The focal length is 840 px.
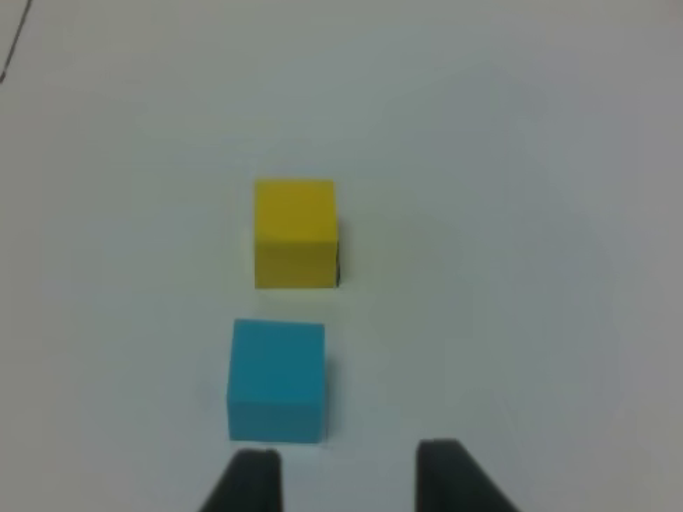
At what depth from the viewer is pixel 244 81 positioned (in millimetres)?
531

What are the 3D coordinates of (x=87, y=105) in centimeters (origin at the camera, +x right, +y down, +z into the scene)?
(-15.3, -9.1, 50.7)

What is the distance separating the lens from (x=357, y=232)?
0.461 m

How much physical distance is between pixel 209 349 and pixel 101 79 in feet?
0.690

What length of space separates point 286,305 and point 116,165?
136mm

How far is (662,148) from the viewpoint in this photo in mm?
515

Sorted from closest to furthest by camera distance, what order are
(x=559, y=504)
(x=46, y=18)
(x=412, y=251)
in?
(x=559, y=504) < (x=412, y=251) < (x=46, y=18)

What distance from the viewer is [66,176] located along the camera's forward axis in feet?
1.543

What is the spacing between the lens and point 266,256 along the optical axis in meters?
0.413

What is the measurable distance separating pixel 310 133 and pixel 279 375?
194 millimetres

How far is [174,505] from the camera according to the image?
1.174 feet

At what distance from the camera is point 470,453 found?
1.253 feet

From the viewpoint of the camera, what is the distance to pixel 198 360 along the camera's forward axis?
0.403 m

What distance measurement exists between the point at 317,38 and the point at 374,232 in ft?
0.554

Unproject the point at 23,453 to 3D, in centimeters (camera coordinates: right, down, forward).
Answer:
(-14.0, 8.7, 36.7)

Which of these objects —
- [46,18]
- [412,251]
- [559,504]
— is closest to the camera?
[559,504]

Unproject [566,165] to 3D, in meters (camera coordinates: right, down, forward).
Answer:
(0.131, -0.053, 0.502)

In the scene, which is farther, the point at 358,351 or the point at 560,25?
the point at 560,25

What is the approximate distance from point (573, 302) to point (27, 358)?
0.896 ft

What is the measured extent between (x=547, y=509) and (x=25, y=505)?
8.81 inches

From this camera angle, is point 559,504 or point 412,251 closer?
point 559,504

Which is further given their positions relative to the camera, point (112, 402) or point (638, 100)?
point (638, 100)

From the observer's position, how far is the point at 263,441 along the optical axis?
1.228 feet
